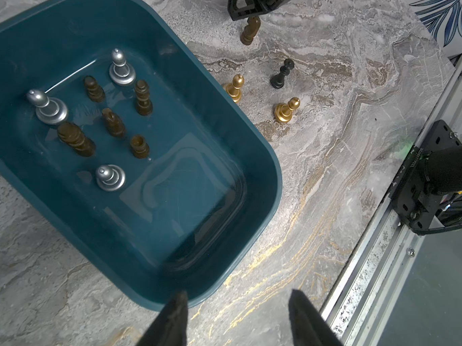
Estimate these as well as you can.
How far does the arm still need to advance before the fingertips are even with the silver pawn located at (50,107)? (in mm) -> 145 mm
Report the horizontal and vertical correction that brings the gripper in line with the silver pawn located at (50,107). (in mm) -> 170 mm left, 48 mm up
